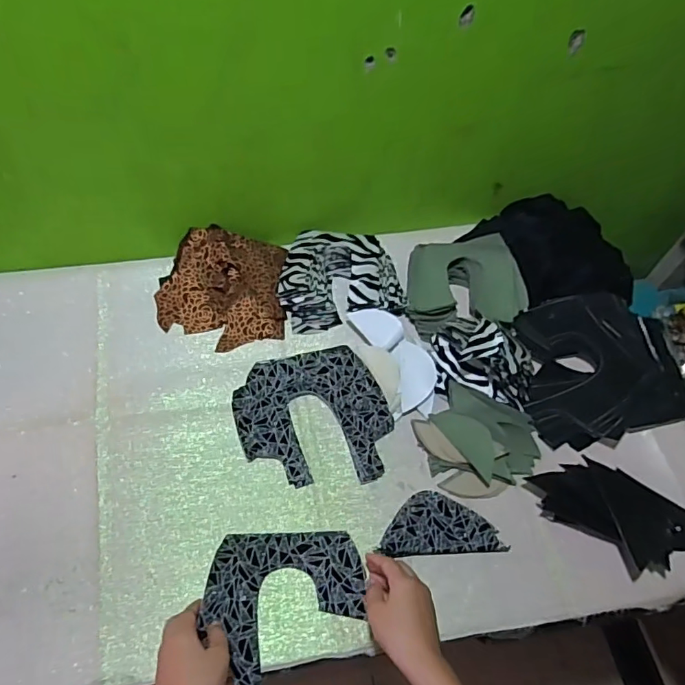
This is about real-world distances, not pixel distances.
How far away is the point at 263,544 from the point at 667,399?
1.857 ft

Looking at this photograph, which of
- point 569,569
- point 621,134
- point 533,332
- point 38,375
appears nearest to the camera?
point 569,569

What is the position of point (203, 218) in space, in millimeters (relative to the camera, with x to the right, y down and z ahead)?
(-209, -178, 787)

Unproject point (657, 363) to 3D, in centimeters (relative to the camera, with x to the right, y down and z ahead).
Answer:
(43.3, 3.7, 74.0)

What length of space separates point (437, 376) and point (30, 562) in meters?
0.550

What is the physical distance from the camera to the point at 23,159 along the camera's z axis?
64.9cm

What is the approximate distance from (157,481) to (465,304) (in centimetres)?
51.2

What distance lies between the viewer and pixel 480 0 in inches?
25.53

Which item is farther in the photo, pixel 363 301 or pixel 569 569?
pixel 363 301

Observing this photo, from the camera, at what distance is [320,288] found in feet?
2.495

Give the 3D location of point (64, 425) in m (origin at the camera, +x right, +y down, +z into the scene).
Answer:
(-0.357, 0.109, 0.626)

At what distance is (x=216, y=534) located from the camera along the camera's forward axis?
56.7 cm

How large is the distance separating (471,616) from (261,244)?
599 mm

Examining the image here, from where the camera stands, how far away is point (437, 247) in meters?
0.825

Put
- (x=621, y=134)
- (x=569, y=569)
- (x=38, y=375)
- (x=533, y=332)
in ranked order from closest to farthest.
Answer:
(x=569, y=569) → (x=38, y=375) → (x=533, y=332) → (x=621, y=134)

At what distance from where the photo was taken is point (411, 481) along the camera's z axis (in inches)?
24.94

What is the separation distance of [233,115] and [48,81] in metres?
0.209

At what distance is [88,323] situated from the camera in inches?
28.80

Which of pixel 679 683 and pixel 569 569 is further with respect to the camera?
pixel 679 683

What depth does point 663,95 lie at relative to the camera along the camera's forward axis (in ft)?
2.722

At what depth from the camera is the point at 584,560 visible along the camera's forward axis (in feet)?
1.965

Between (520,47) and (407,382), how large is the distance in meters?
0.430

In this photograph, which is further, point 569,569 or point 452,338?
point 452,338
